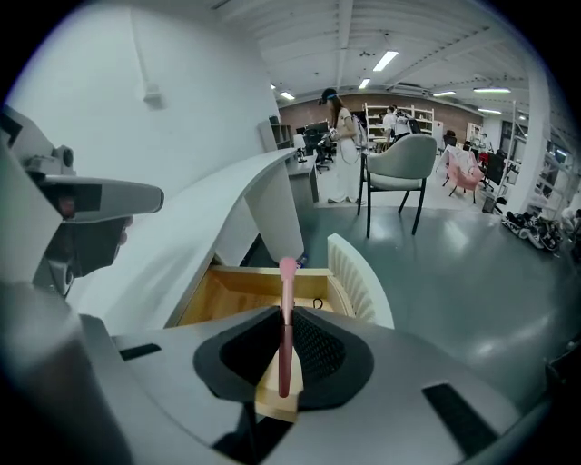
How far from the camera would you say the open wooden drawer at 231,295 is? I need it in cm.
~31.7 cm

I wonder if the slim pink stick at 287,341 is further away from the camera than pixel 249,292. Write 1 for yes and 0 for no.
0

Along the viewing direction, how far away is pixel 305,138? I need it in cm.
~302.6 cm

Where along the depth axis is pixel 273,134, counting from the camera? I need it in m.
~1.307 m

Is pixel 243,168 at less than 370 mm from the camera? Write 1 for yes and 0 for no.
0

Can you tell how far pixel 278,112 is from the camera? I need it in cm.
~166.7 cm

